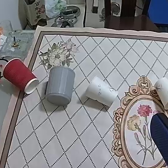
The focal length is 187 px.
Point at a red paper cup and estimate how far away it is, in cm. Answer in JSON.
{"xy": [19, 76], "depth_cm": 58.7}
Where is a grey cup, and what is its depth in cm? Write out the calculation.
Position in the image: (61, 85)
Edges: (56, 105), (64, 66)
Size in pixels = sqrt((64 - 56)^2 + (105 - 66)^2) = 40 px
True size ≈ 12.6 cm
Depth = focal length * true size / size in pixels = 187 * 12.6 / 40 = 58.9 cm
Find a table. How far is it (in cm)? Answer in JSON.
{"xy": [71, 157], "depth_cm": 47.5}
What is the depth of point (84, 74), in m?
0.66
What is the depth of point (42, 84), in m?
0.64
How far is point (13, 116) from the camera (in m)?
0.57
